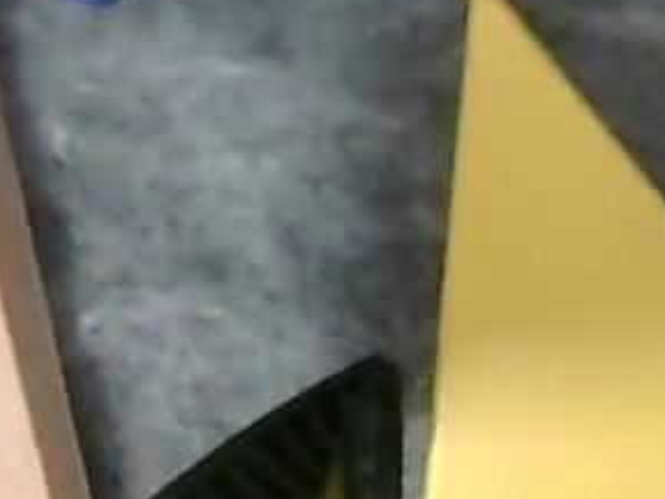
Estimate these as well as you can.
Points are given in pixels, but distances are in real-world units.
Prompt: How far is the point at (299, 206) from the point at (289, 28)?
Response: 0.020 m.

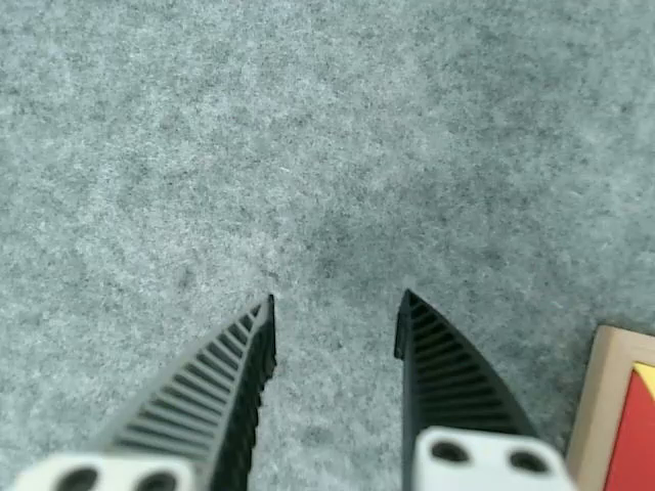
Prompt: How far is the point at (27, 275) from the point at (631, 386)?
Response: 0.201 m.

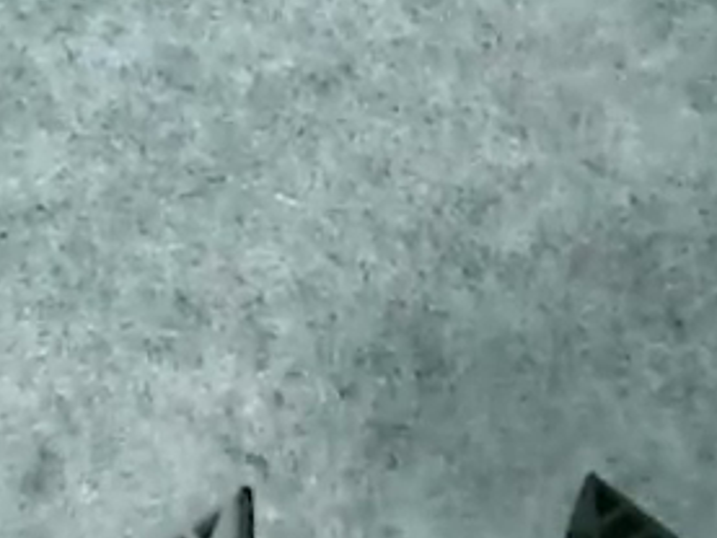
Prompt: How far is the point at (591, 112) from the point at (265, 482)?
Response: 0.066 m.

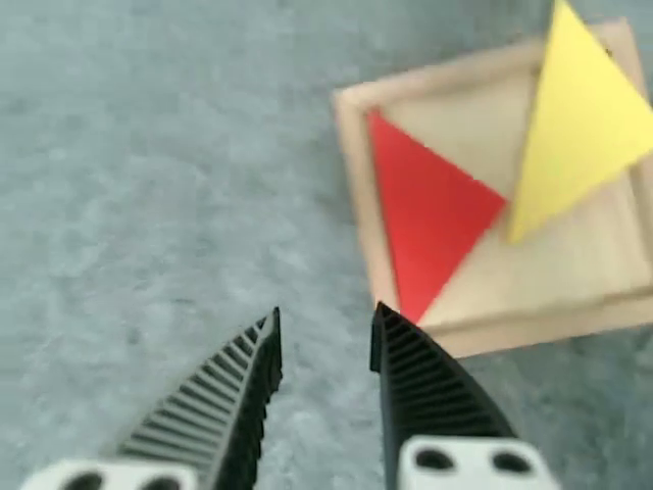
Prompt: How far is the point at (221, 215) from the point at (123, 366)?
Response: 0.082 m.

